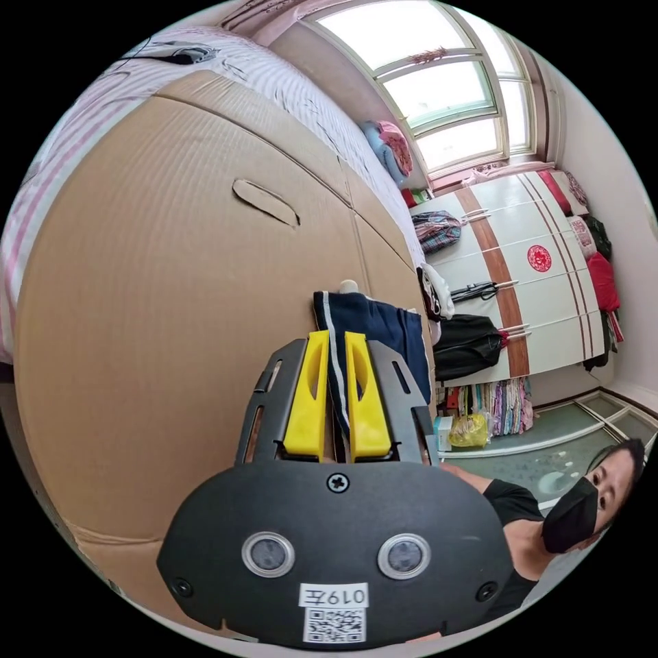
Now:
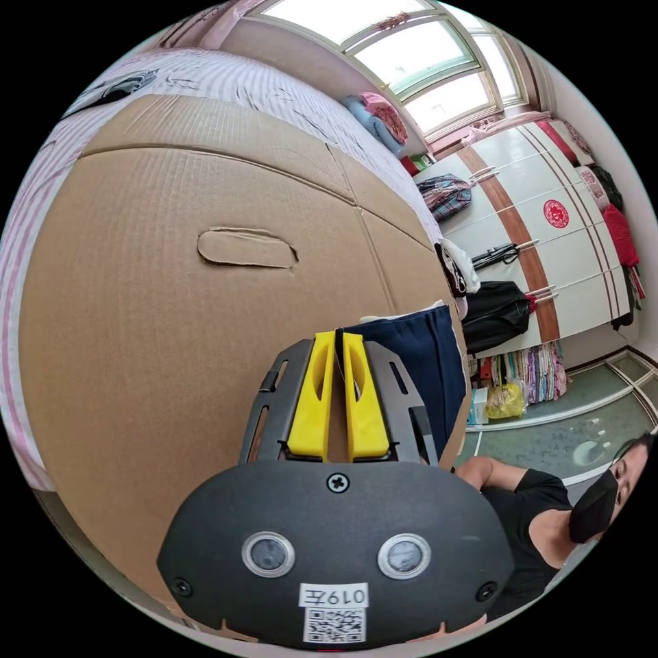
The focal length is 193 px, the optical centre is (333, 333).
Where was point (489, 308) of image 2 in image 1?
[462, 339]
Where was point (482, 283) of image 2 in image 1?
[458, 315]
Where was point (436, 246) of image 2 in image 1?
[418, 269]
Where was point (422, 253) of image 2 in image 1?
[404, 270]
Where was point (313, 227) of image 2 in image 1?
[315, 209]
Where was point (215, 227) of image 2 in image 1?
[247, 180]
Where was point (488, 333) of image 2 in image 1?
[458, 363]
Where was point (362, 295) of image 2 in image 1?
[344, 271]
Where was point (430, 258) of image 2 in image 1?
[410, 276]
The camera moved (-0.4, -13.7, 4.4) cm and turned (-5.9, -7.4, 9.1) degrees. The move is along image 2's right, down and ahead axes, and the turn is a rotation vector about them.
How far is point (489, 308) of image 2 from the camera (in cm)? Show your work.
Same point in image 1: (462, 339)
Lens distortion: too large to triangulate
Estimated depth ≈ 232.9 cm
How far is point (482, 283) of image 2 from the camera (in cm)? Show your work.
Same point in image 1: (458, 315)
Lens distortion: too large to triangulate
Estimated depth ≈ 237.1 cm
